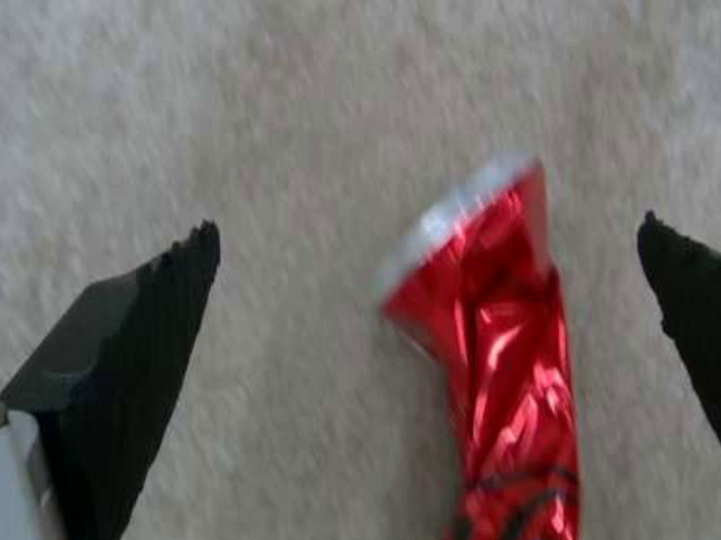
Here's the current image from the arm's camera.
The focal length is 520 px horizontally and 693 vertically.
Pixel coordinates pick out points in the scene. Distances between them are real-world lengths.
d(the spot at (173, 138), the spot at (384, 354)) ... 3.5 inches
d(the spot at (699, 23), the spot at (279, 128)) ... 6.1 inches
d(the spot at (612, 23), the spot at (137, 452)) ... 7.2 inches
the spot at (612, 23) depth ... 7.1 inches
the spot at (699, 23) z distance from camera ... 7.0 inches
the spot at (173, 138) depth value ... 6.9 inches
the spot at (602, 74) distance to camera ... 7.0 inches
